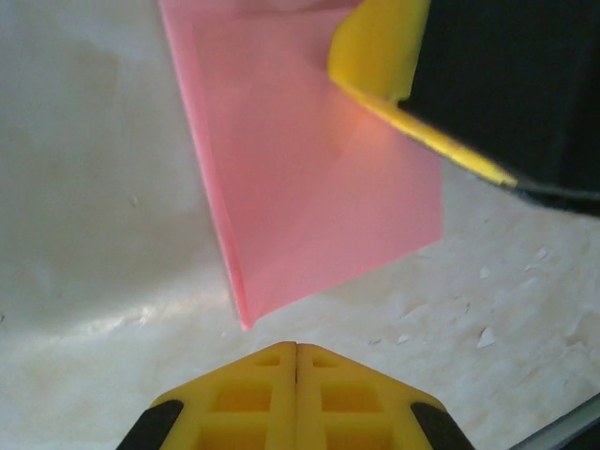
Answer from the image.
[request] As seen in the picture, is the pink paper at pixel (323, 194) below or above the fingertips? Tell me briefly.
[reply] In the picture, the pink paper at pixel (323, 194) is above the fingertips.
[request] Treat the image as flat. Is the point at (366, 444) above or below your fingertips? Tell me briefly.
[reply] The point at (366, 444) appears below the fingertips in the image.
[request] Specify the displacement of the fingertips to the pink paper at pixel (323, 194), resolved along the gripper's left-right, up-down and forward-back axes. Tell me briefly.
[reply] I'd say 0.010 metres right, 0.025 metres up and 0.055 metres forward.
